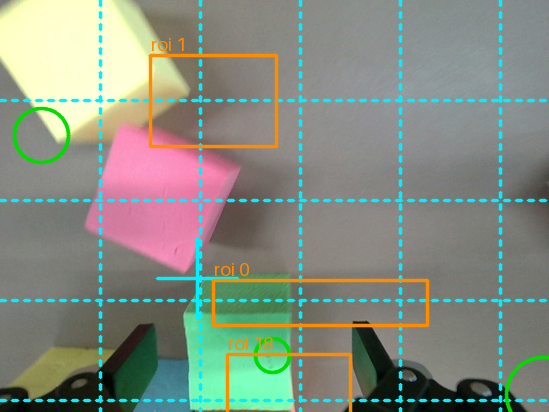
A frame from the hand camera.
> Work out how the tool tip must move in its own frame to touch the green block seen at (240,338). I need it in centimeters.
Approximately 0.8cm left, 1.3cm down and 1.4cm forward.
